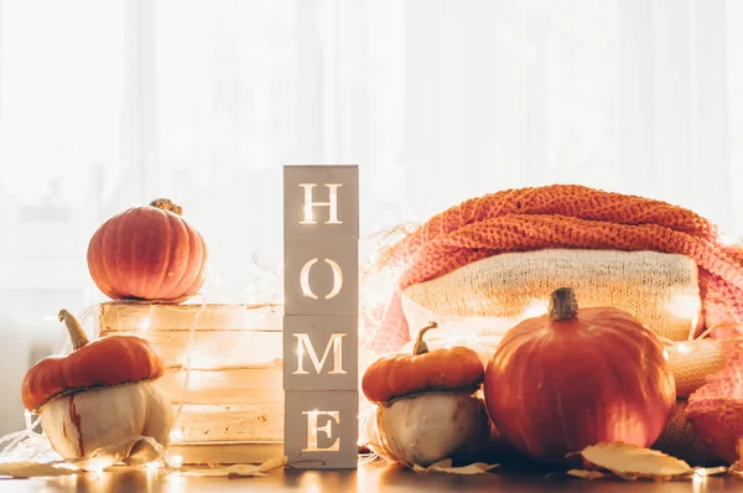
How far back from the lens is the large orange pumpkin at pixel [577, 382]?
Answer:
about 1.20 m
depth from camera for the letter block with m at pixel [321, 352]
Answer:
about 1.25 m
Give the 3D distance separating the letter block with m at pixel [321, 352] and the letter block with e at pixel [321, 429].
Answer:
about 0.07 m
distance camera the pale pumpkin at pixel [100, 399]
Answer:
about 1.24 m
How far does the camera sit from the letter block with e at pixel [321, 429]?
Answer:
about 1.26 m
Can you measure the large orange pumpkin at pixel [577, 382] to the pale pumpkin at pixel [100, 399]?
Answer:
about 0.41 m
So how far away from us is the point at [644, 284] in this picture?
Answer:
about 1.35 m
